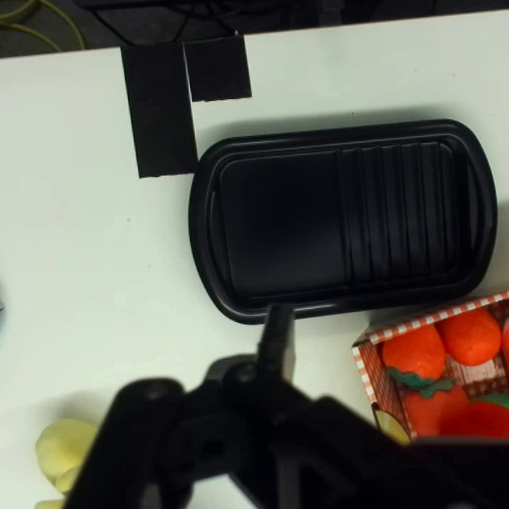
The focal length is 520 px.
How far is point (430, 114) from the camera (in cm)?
45.6
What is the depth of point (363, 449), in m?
0.086
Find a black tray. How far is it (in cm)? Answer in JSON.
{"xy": [343, 214], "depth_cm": 46.0}
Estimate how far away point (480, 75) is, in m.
0.456
